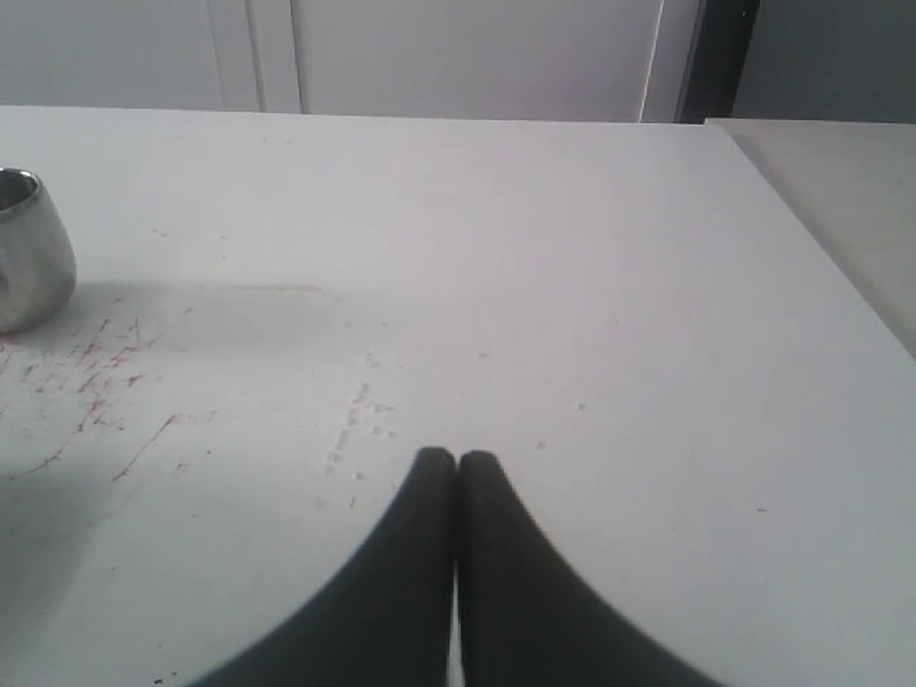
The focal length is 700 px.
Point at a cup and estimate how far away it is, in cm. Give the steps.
Location: (30, 251)
Opposite edges: (38, 178), (38, 324)
Size in the image = 324 - 178 = 146 px
Real size ≈ 8.2 cm
Distance from the camera = focal length * real size / size in the image = 700 * 8.2 / 146 = 39.3 cm
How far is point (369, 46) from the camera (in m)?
1.089
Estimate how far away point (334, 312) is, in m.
0.435
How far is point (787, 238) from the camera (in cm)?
51.8
